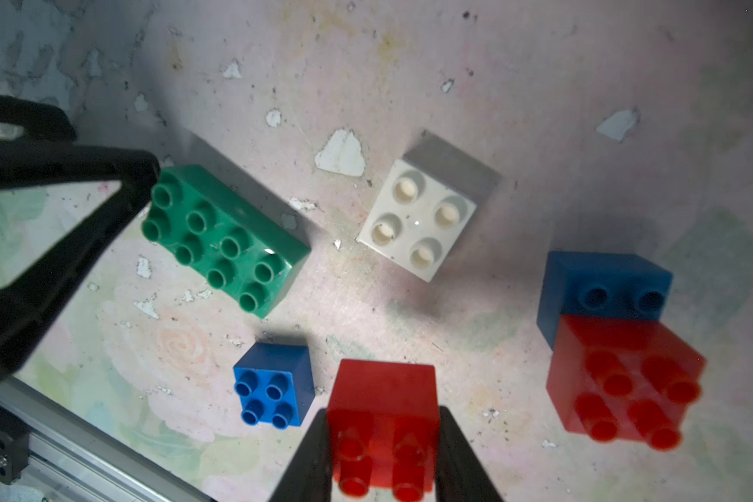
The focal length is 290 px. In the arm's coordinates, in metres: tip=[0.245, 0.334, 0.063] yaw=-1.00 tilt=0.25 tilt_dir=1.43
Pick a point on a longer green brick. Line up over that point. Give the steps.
Longer green brick: at (213, 230)
Where the gripper would land: (375, 416)
Error right in the picture: about -0.075 m
Error up in the picture: about 0.047 m
Picture right, in the arm's axes = (cos(yaw), sin(yaw)) = (cos(-1.00), sin(-1.00)) = (0.540, -0.841)
Picture up, in the arm's axes = (-sin(yaw), cos(yaw)) = (0.841, 0.540)
Move = error right * picture right + error up * picture up = -0.075 * (0.540, -0.841) + 0.047 * (0.841, 0.540) = (-0.001, 0.088) m
Target = tip + move = (0.245, 0.334) + (-0.001, 0.088) = (0.244, 0.422) m
Distance to move = sqrt((-0.001)^2 + 0.088^2) = 0.088 m
Already lined up (within 0.02 m)? 0.088 >= 0.02, so no
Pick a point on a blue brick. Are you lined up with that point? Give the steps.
Blue brick: at (273, 371)
Where the gripper would land: (375, 416)
Error right in the picture: about -0.056 m
Error up in the picture: about -0.016 m, after correcting for the viewing angle (in raw pixels, the point is above the landing spot)
Picture right, in the arm's axes = (cos(yaw), sin(yaw)) = (cos(-1.00), sin(-1.00)) = (0.540, -0.841)
Picture up, in the arm's axes = (-sin(yaw), cos(yaw)) = (0.841, 0.540)
Move = error right * picture right + error up * picture up = -0.056 * (0.540, -0.841) + (-0.016) * (0.841, 0.540) = (-0.044, 0.038) m
Target = tip + move = (0.245, 0.334) + (-0.044, 0.038) = (0.201, 0.372) m
Distance to move = sqrt((-0.044)^2 + 0.038^2) = 0.058 m
Lined up (within 0.02 m)? 0.058 >= 0.02, so no
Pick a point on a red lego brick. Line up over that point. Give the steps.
Red lego brick: at (625, 371)
Where the gripper would land: (375, 416)
Error right in the picture: about 0.072 m
Error up in the picture: about 0.021 m
Picture right, in the arm's axes = (cos(yaw), sin(yaw)) = (cos(-1.00), sin(-1.00)) = (0.540, -0.841)
Picture up, in the arm's axes = (-sin(yaw), cos(yaw)) = (0.841, 0.540)
Move = error right * picture right + error up * picture up = 0.072 * (0.540, -0.841) + 0.021 * (0.841, 0.540) = (0.057, -0.049) m
Target = tip + move = (0.245, 0.334) + (0.057, -0.049) = (0.302, 0.285) m
Distance to move = sqrt(0.057^2 + (-0.049)^2) = 0.075 m
Already lined up (within 0.02 m)? 0.075 >= 0.02, so no
